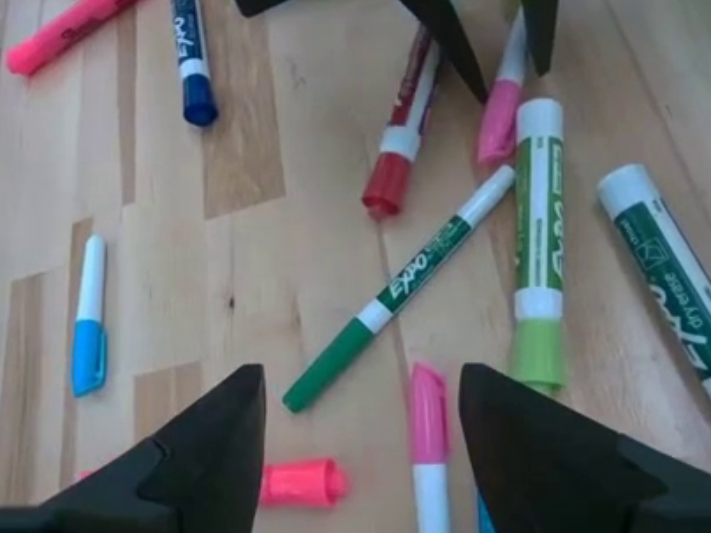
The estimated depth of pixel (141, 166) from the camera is 31.7 centimeters.
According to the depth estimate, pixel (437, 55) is 27.0 centimeters from the camera.
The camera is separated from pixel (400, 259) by 25.0 centimeters.
